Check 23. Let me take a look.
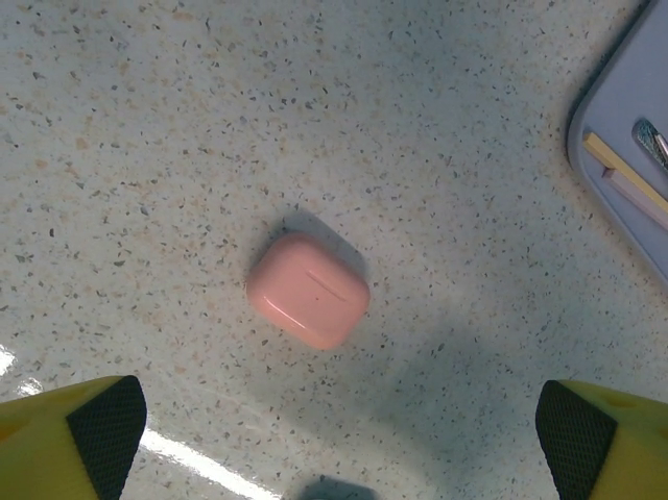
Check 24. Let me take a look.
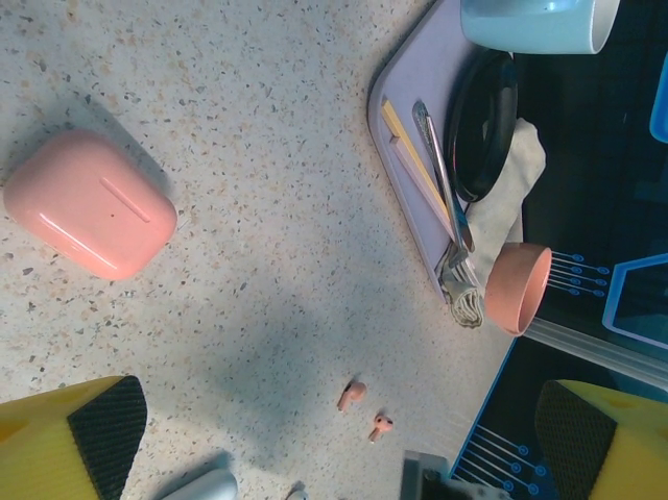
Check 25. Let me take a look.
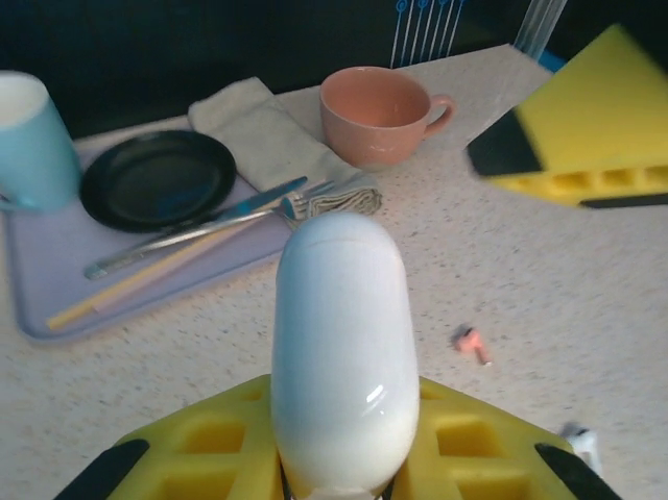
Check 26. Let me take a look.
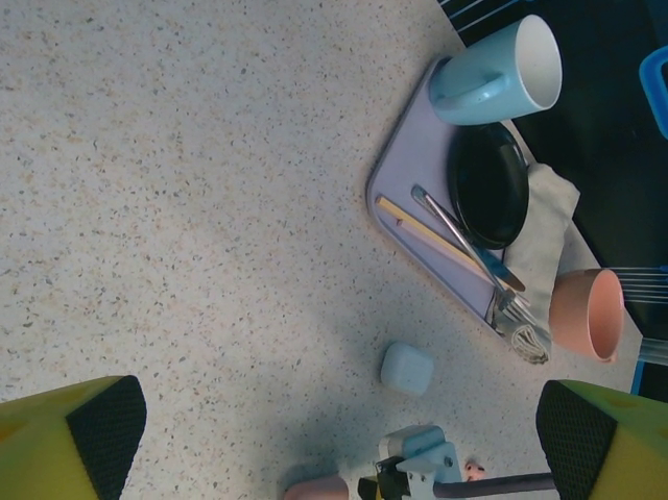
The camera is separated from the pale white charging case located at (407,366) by 38cm.
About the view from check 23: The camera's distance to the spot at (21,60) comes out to 16cm.
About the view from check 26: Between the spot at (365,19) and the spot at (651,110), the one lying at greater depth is the spot at (651,110).
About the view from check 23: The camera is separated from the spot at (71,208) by 17cm.
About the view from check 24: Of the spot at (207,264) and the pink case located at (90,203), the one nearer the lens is the pink case located at (90,203).
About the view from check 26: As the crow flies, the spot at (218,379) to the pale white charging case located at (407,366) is 18cm.
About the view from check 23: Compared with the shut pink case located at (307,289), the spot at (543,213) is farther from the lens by 7cm.
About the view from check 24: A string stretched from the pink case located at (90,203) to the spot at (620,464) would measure 17cm.
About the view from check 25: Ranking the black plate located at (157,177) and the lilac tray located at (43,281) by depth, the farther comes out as the black plate.
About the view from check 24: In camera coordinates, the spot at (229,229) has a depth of 23cm.
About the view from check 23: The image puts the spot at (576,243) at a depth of 28cm.
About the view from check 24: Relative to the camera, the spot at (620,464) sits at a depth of 7cm.
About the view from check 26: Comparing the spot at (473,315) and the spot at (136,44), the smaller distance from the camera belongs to the spot at (136,44).
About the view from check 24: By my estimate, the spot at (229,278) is 24cm from the camera.
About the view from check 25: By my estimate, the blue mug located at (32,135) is 33cm from the camera.
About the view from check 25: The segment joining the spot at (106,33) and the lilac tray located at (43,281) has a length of 26cm.
